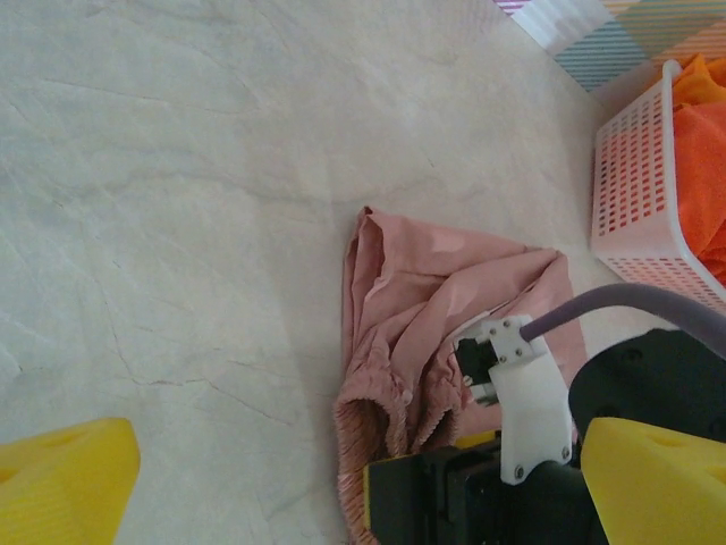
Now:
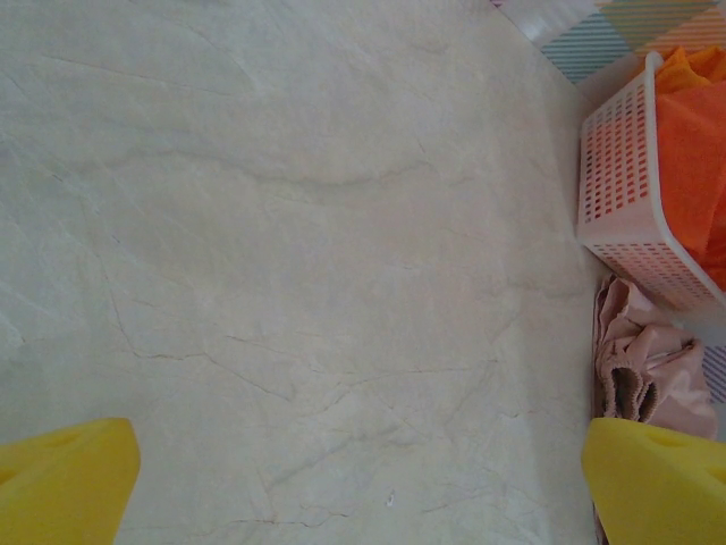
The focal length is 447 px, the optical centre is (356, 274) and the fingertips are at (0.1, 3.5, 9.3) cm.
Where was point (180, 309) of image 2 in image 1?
[180, 334]
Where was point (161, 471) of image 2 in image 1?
[160, 501]
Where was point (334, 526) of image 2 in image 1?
out of view
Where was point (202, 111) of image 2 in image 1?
[205, 131]
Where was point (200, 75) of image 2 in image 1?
[203, 94]
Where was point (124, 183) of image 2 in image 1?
[125, 206]
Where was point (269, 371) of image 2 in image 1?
[271, 396]
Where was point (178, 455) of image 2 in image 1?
[177, 484]
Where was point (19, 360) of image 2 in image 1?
[17, 390]
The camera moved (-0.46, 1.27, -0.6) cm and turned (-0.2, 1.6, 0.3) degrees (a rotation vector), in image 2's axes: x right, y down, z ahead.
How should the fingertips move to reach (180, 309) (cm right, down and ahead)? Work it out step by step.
Match in image 1: (180, 334)
Lens distortion: small
With the camera's turn undone = (180, 334) rotated by (0.2, -1.6, -0.3) degrees = (166, 334)
Parallax in y = 334 - 309 = 25 px
Pixels from centre = 334 - 274 = 60 px
Depth = (focal length · move down - pixels from centre · move ahead) / parallax = (447 · 1.27 - 60 · (-0.6)) / 25 = (567.69 - (-36)) / 25 = 603.69 / 25 = 24.1 cm
Right of the camera = (x - centre x) · depth / focal length = (180 - 356) · 24.1 / 447 = -9.5 cm
Down from the camera = (y - centre y) · depth / focal length = (309 - 274) · 24.1 / 447 = 1.9 cm
Offset = (right, down, depth) - fingertips = (-9.5, 1.9, 24.1) - (0.1, 3.5, 9.3) = (-9.6, -1.6, 14.8) cm
Is that point where the fingertips would close? no
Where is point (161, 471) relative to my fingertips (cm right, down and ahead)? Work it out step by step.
Match in image 1: (160, 501)
Lens distortion: small
With the camera's turn undone = (160, 501) rotated by (0.2, -1.6, -0.3) degrees = (147, 503)
Parallax in y = 503 - 471 = 32 px
Pixels from centre = 503 - 274 = 229 px
Depth = (focal length · move down - pixels from centre · move ahead) / parallax = (447 · 1.27 - 229 · (-0.6)) / 32 = (567.69 - (-137.4)) / 32 = 705.09 / 32 = 22.0 cm
Right of the camera = (x - centre x) · depth / focal length = (161 - 356) · 22.0 / 447 = -9.6 cm
Down from the camera = (y - centre y) · depth / focal length = (471 - 274) · 22.0 / 447 = 9.7 cm
Offset = (right, down, depth) - fingertips = (-9.6, 9.7, 22.0) - (0.1, 3.5, 9.3) = (-9.7, 6.2, 12.7) cm
Is that point where the fingertips would close? no
